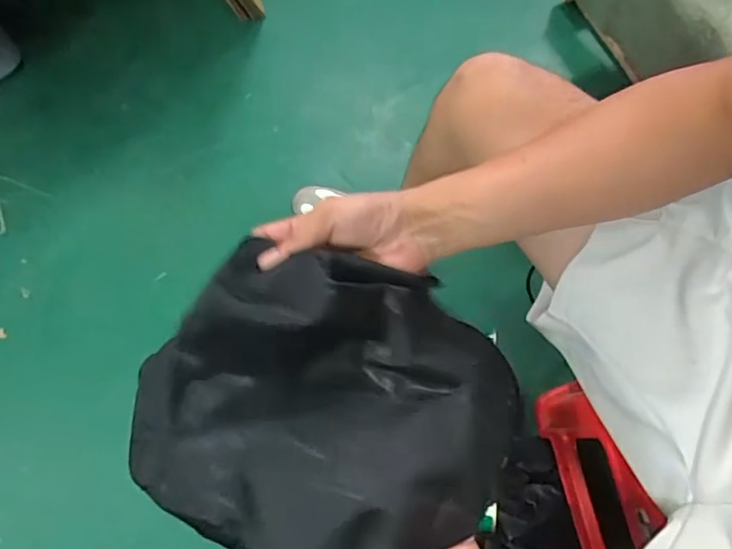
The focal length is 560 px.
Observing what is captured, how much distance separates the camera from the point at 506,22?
4.946 feet

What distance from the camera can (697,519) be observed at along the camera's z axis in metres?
0.43

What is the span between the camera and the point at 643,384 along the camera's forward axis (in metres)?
0.48

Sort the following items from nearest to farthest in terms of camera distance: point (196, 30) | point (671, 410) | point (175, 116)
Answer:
point (671, 410), point (175, 116), point (196, 30)

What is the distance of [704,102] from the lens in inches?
14.25

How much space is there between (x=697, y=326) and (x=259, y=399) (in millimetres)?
344

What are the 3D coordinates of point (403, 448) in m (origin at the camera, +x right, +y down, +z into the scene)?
(0.026, 0.118, 0.379)

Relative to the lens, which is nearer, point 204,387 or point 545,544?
point 204,387

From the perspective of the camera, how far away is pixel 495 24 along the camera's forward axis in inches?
59.71

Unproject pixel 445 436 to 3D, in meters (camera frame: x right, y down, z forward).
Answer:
(0.056, 0.112, 0.386)

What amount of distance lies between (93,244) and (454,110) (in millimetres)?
794

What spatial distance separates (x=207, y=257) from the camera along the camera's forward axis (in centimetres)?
104.6

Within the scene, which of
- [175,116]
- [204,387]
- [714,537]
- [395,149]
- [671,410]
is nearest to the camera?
[204,387]

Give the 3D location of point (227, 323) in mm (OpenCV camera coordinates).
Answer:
(-87, 31, 363)

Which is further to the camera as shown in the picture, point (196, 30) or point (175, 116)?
point (196, 30)

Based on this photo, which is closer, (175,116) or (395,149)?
(395,149)

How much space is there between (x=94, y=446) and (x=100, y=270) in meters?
0.30

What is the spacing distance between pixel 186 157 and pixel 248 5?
14.40 inches

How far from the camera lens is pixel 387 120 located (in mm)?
1062

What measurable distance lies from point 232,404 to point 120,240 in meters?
0.77

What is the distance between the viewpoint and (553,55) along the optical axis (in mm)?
1053

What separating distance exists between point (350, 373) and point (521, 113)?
0.26m

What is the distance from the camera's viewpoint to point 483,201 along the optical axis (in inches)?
16.54
